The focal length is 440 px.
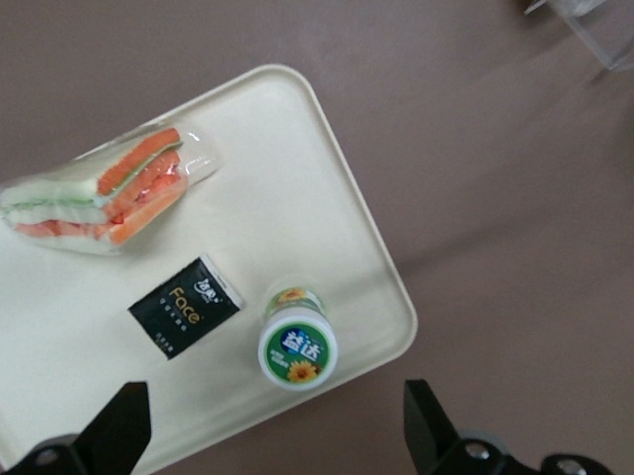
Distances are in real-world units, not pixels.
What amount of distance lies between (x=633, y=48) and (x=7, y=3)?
50.6 cm

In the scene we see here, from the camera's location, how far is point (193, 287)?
13.31 inches

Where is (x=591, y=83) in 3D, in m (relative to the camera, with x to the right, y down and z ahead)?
(0.230, -0.129, 0.364)

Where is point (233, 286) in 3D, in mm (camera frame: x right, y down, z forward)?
(-71, 42, 369)

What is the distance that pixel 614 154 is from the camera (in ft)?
1.225

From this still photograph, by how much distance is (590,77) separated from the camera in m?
0.363

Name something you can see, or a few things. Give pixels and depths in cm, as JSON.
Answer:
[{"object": "gum", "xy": [296, 347], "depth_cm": 29.2}, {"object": "tray", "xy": [280, 167], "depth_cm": 35.8}]

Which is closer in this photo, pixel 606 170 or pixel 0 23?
pixel 0 23

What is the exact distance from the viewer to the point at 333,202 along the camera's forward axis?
0.364 meters

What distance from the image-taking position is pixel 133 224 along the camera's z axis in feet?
0.911

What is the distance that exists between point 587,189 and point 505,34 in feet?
0.492

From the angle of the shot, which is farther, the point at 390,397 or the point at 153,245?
the point at 390,397

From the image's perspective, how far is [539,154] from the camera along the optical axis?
37.0 centimetres

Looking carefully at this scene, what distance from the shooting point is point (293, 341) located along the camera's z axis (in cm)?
29.1

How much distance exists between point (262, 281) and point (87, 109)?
201mm

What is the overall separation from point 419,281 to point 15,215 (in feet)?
1.026

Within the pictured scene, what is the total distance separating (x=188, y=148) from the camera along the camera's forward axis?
1.149 ft
